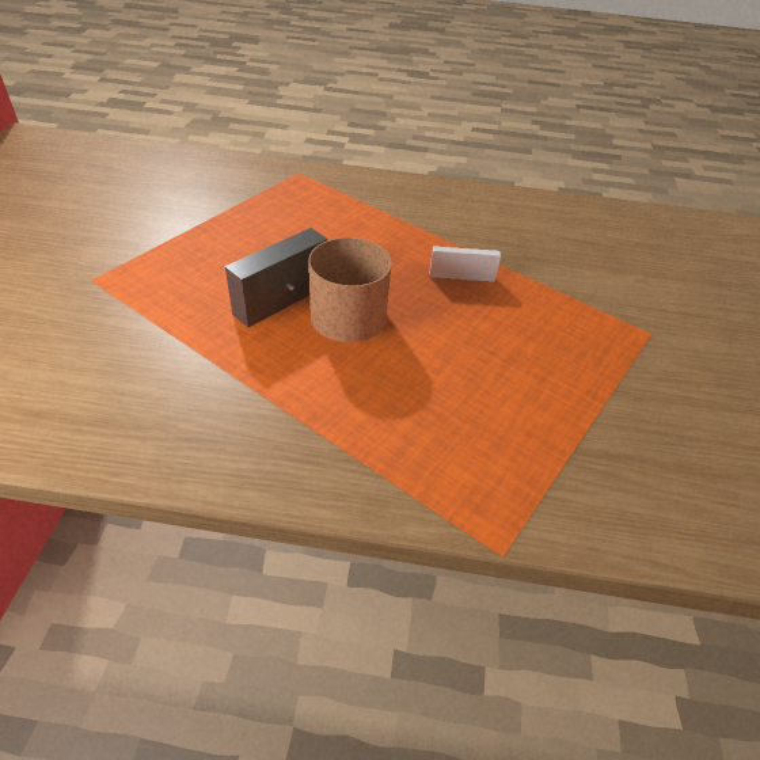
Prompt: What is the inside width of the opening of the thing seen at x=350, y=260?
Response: About 0.085 m.

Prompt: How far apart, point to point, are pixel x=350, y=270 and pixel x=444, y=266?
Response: About 0.124 m.

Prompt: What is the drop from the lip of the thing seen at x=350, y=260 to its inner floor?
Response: About 0.074 m.

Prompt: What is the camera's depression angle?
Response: About 46°.

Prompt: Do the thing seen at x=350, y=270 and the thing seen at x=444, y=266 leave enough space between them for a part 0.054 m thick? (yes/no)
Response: Yes.

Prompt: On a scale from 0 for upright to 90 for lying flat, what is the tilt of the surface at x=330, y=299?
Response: About 0°.

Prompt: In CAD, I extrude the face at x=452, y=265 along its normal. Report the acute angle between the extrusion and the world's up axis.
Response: About 90°.

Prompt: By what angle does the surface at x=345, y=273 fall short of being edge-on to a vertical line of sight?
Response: About 0°.

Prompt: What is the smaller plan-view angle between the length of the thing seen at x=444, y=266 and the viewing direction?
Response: About 88°.

